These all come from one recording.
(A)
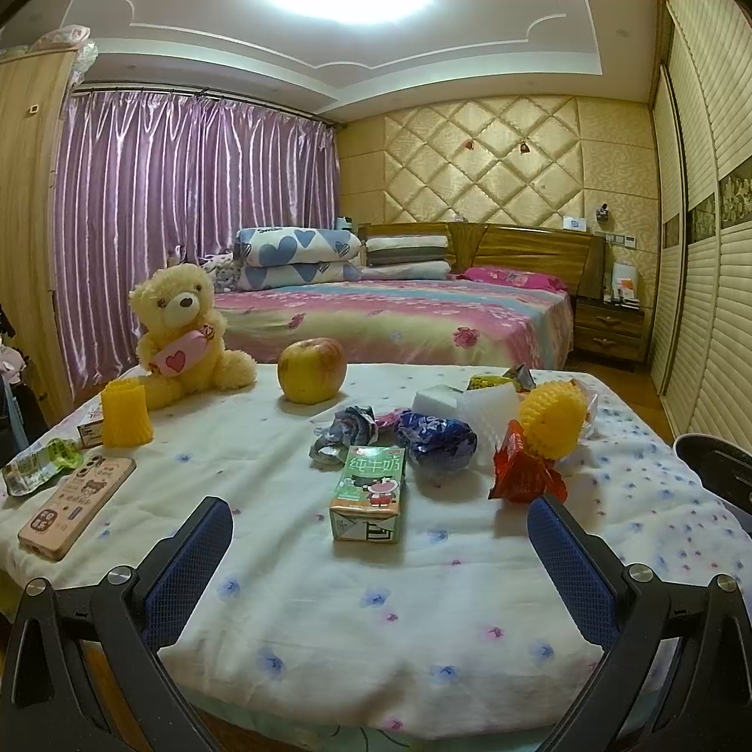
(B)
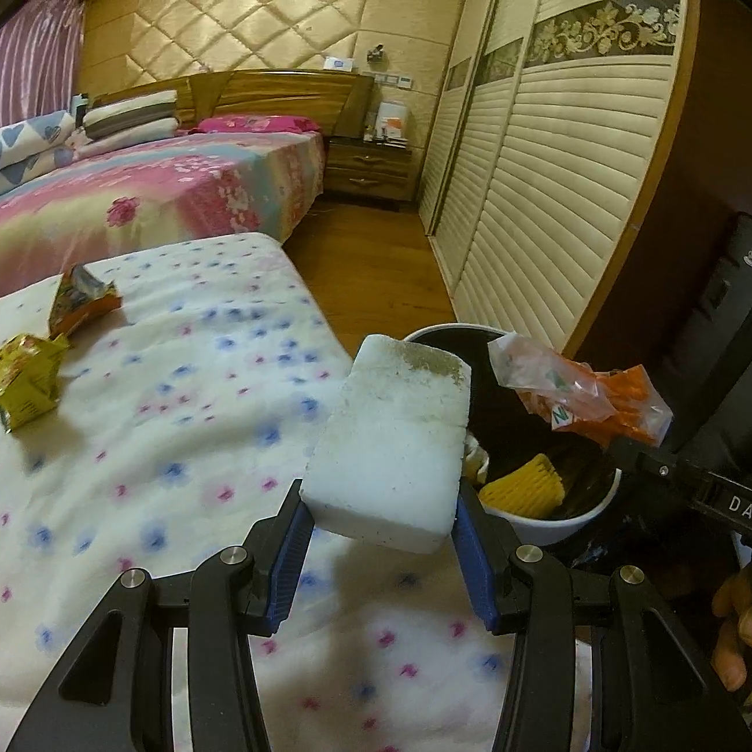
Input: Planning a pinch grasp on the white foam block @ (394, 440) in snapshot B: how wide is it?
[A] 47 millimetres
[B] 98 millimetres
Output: A
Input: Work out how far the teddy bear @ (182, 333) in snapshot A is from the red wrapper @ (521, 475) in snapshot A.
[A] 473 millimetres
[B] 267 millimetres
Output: A
